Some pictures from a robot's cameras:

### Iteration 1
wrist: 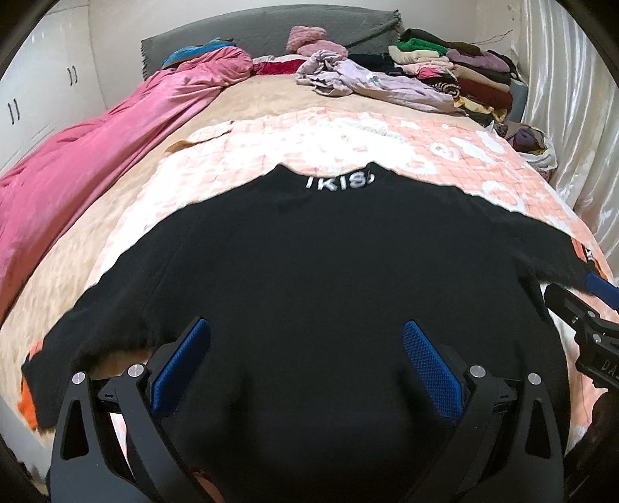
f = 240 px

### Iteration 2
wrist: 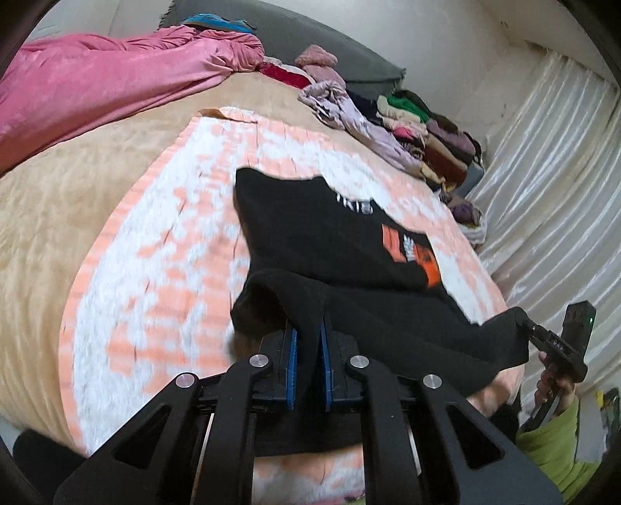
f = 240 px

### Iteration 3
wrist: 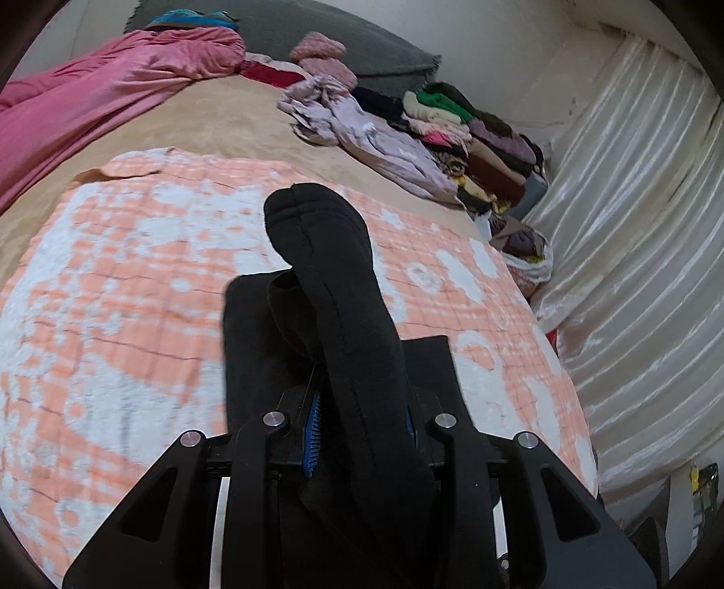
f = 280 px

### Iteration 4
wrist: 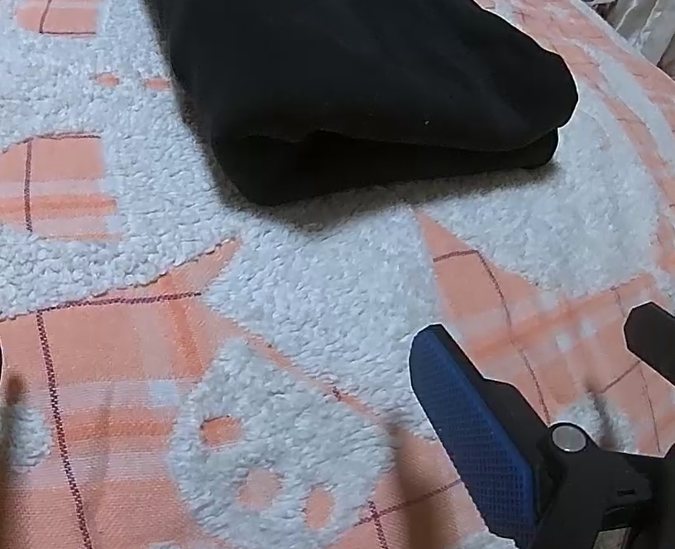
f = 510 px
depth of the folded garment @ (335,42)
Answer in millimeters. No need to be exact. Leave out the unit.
167

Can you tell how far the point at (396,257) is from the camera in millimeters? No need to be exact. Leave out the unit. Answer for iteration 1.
209

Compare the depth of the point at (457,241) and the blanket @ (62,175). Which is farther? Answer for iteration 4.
point at (457,241)

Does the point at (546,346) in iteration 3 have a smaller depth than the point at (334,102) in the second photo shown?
yes

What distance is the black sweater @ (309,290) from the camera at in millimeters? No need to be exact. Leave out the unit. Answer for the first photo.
188

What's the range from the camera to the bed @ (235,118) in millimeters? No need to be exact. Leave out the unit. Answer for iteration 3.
572

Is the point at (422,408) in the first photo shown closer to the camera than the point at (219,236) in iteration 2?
yes

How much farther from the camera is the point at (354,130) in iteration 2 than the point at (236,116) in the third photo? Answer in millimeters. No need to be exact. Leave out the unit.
306

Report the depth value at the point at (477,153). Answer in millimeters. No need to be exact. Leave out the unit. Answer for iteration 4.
219

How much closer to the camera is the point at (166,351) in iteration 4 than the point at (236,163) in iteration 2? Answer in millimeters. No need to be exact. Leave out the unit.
222

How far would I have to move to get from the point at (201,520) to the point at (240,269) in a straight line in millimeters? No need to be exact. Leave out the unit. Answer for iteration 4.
77

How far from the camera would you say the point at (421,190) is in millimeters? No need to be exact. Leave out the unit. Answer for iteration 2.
861

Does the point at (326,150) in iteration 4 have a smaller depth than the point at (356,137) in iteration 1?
yes

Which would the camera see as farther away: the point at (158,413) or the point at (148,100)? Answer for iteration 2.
point at (148,100)

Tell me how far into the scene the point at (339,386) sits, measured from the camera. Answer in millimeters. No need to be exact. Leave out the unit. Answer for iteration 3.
83

